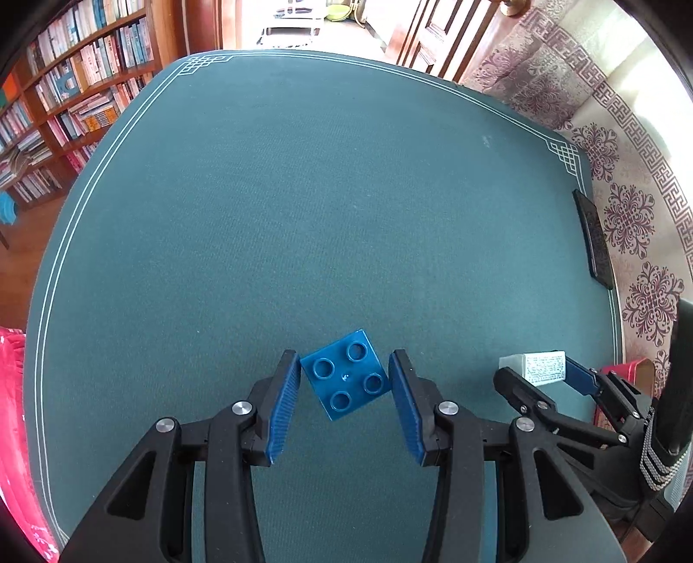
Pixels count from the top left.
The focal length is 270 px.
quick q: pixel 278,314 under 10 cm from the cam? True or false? false
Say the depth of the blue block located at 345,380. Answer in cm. 11.0 cm
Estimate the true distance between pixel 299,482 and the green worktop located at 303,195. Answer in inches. 8.3 in
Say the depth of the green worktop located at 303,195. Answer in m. 0.201 m
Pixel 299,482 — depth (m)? 0.141 m
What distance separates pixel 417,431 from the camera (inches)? 2.8 in
